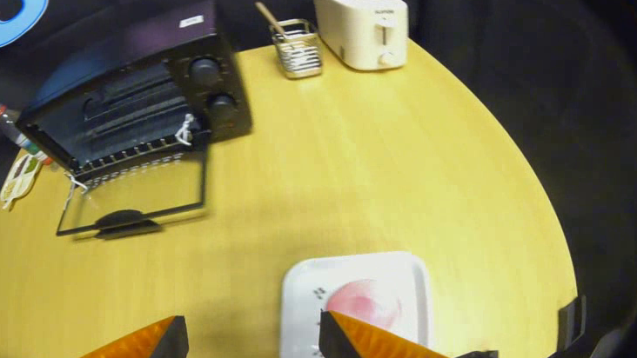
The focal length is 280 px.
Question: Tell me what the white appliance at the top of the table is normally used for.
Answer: It is normally used for toasting slices of bread.

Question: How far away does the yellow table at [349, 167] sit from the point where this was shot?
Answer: 388 mm

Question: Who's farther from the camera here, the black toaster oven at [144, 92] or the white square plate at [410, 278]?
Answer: The black toaster oven

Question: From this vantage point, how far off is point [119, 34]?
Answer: 352 mm

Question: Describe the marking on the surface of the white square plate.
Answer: There is a small dark leaf-like or floral mark beside the pink item.

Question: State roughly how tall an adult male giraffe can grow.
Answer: An adult male giraffe can grow to roughly 5.5 metres, or about 18 feet, tall.

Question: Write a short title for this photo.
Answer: Tabletop with kitchen items

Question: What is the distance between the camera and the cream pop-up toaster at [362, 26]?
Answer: 420 mm

